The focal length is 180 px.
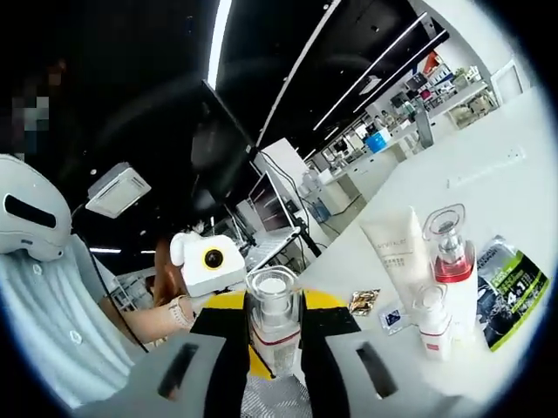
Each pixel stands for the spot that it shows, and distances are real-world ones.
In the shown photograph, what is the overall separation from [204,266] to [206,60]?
2.168 meters

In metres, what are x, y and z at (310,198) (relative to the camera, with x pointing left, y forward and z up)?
(-0.777, 4.155, 0.229)

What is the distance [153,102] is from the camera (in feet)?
4.800

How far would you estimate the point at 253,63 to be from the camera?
194.1 centimetres

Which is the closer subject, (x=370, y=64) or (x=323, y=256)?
(x=323, y=256)

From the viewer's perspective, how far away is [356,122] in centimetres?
475.3

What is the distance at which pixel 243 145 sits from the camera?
0.526m

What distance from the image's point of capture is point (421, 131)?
1424 millimetres

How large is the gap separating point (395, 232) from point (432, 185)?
0.524 m

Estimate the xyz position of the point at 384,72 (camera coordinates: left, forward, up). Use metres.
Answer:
(-3.011, 3.423, 3.832)

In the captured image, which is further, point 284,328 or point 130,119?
point 130,119

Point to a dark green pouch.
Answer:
(508, 290)

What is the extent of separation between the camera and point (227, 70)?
6.083 feet

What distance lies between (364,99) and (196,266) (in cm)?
606.3

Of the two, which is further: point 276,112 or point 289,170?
point 289,170

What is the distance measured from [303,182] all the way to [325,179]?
22.88 inches

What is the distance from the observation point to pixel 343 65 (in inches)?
109.39

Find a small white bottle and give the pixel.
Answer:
(433, 322)

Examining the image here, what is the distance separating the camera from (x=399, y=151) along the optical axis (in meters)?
2.331
